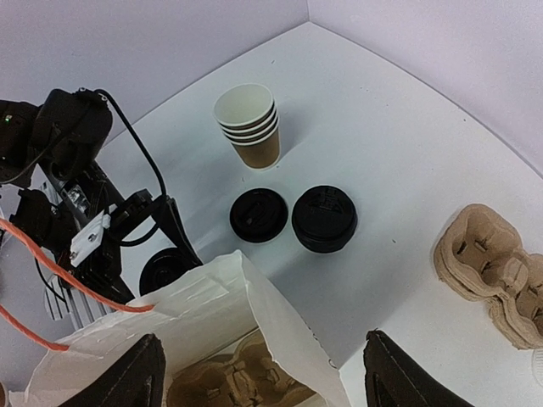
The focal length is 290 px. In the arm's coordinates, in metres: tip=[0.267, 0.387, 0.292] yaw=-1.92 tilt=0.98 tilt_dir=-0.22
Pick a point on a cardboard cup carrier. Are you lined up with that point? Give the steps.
Cardboard cup carrier: at (246, 381)
Spot straight below the gripper: (307, 350)
Gap right in the image ~ -0.070 m
Gap up in the image ~ -0.037 m
Image right, in the arm's axes = (cos(yaw), sin(yaw)) = (cos(-1.92), sin(-1.92)) = (-0.342, -0.940)
Image up, in the arm's axes = (-sin(yaw), cos(yaw)) = (0.940, -0.342)
Move = gap right * image right + gap up * image up = -0.070 * (-0.342, -0.940) + (-0.037) * (0.940, -0.342) = (-0.011, 0.078) m
Target = tip + move = (0.267, 0.387) + (-0.011, 0.078) = (0.256, 0.465) m
Distance to move = sqrt((-0.011)**2 + 0.078**2) = 0.079 m
Lined up (within 0.02 m)? 0.079 >= 0.02, so no
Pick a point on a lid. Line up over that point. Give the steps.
Lid: at (166, 270)
Spot straight below the gripper: (307, 350)
Gap right in the image ~ -0.152 m
Gap up in the image ~ 0.090 m
Image right, in the arm's axes = (cos(yaw), sin(yaw)) = (cos(-1.92), sin(-1.92)) = (-0.342, -0.940)
Image up, in the arm's axes = (-sin(yaw), cos(yaw)) = (0.940, -0.342)
Move = gap right * image right + gap up * image up = -0.152 * (-0.342, -0.940) + 0.090 * (0.940, -0.342) = (0.137, 0.112) m
Target = tip + move = (0.267, 0.387) + (0.137, 0.112) = (0.404, 0.499) m
Distance to move = sqrt(0.137**2 + 0.112**2) = 0.177 m
Lined up before the move (within 0.02 m)? 0.177 >= 0.02, so no
